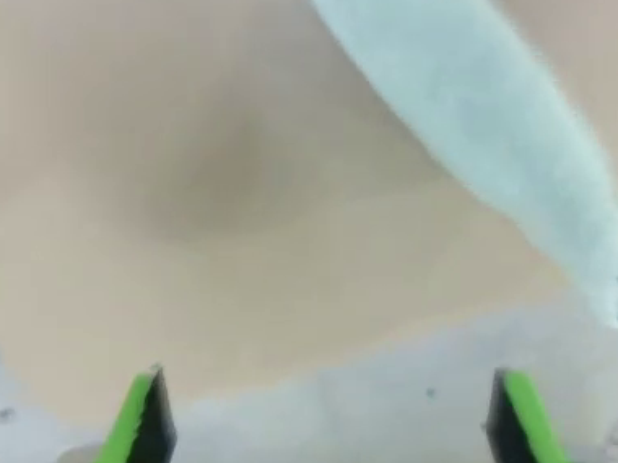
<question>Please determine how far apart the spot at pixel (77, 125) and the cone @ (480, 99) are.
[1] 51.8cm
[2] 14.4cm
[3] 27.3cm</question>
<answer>3</answer>
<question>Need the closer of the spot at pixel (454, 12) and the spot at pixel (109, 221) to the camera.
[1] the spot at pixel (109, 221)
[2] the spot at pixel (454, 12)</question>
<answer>2</answer>
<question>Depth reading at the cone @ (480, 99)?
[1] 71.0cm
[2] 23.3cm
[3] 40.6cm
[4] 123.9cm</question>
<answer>2</answer>
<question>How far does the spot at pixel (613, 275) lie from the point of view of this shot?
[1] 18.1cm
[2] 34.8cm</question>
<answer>1</answer>
